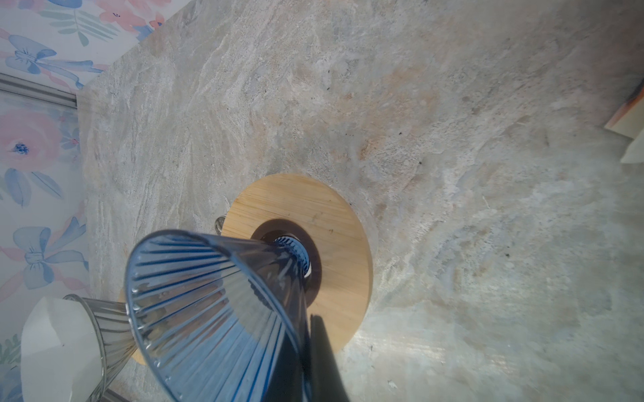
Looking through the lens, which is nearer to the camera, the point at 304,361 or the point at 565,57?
the point at 304,361

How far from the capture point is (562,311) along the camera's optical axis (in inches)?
7.00

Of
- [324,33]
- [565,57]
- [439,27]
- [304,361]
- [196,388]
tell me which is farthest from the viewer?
[324,33]

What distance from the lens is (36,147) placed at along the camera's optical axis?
582 mm

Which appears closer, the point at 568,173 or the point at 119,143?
the point at 568,173

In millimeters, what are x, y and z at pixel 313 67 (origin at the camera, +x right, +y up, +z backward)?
(10, 152, -274)

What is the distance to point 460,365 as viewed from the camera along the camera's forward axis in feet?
0.69

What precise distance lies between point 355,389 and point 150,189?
1.513 ft

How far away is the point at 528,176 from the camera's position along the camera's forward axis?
0.608 feet

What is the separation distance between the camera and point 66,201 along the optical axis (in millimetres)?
619

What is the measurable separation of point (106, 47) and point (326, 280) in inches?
25.44

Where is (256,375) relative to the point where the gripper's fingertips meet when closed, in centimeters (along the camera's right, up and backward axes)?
(-2.3, -3.2, -2.0)

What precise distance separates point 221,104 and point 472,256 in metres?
0.36

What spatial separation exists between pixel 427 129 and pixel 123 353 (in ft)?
1.25

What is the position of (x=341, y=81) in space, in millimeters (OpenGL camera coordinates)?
(42, 128, -258)

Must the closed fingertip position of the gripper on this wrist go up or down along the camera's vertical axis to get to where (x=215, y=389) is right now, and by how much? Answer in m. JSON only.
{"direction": "down", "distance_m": 0.040}

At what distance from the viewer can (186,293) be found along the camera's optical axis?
0.399ft

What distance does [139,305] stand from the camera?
109 millimetres

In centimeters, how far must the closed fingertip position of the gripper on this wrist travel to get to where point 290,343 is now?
2.1

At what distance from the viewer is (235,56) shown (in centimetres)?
33.2

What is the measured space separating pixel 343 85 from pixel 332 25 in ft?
0.22

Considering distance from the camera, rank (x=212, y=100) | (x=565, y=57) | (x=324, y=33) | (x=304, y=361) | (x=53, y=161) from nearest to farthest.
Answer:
(x=304, y=361)
(x=565, y=57)
(x=324, y=33)
(x=212, y=100)
(x=53, y=161)

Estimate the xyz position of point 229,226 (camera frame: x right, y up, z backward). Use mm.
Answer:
(-59, -19, -177)

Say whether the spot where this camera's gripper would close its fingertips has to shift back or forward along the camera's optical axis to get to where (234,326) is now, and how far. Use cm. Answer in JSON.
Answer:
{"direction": "forward", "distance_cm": 3.5}

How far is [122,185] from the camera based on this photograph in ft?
1.60

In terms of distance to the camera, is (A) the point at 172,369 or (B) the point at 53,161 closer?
(A) the point at 172,369

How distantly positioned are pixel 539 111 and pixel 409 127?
9.5cm
